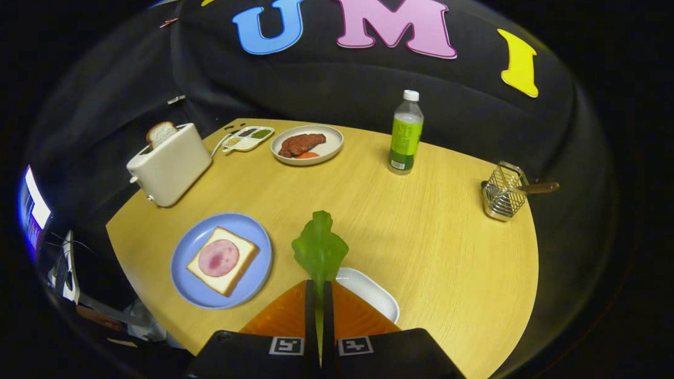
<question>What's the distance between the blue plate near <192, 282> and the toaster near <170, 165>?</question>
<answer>Roughly 12.9 in.</answer>
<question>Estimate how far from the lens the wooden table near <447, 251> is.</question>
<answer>Roughly 11.7 in from the viewpoint.</answer>
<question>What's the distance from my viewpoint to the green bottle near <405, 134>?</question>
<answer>About 15.4 in.</answer>
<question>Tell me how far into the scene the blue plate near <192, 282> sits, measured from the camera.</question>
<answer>Maybe 9.6 in.</answer>
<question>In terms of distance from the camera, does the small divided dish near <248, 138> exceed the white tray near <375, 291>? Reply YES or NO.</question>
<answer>YES</answer>
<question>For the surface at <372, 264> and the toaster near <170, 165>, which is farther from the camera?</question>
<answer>The toaster near <170, 165> is farther.</answer>
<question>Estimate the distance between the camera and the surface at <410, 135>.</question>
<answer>15.3 in from the camera.</answer>
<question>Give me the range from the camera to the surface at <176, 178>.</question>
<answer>Its depth is about 15.7 in.</answer>
